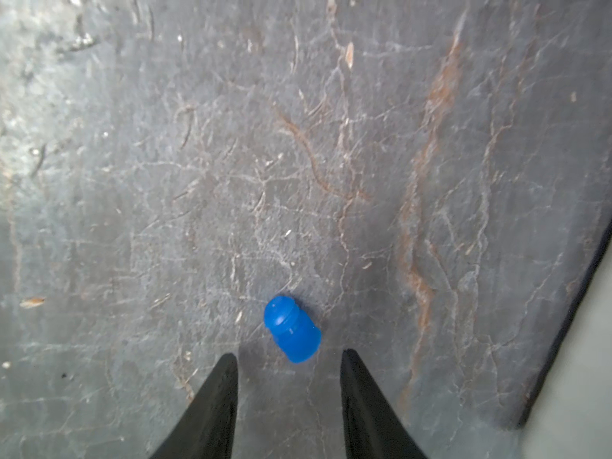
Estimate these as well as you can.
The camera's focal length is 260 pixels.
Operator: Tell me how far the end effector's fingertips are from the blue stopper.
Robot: About 0.5 inches from the blue stopper.
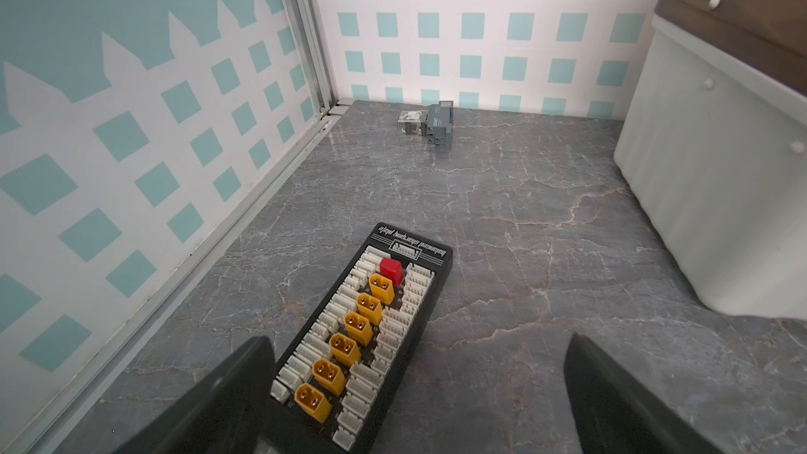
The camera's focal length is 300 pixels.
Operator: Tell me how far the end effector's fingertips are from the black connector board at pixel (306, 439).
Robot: About 4.0 inches from the black connector board at pixel (306, 439).
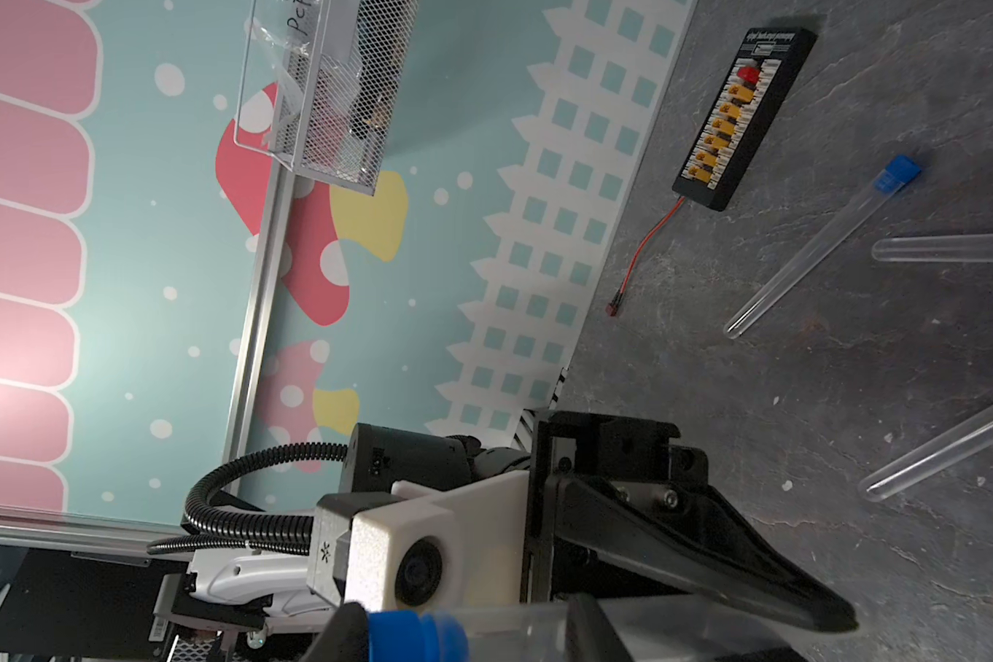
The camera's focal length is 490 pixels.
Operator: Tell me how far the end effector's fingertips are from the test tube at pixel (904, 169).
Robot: About 15.4 inches from the test tube at pixel (904, 169).
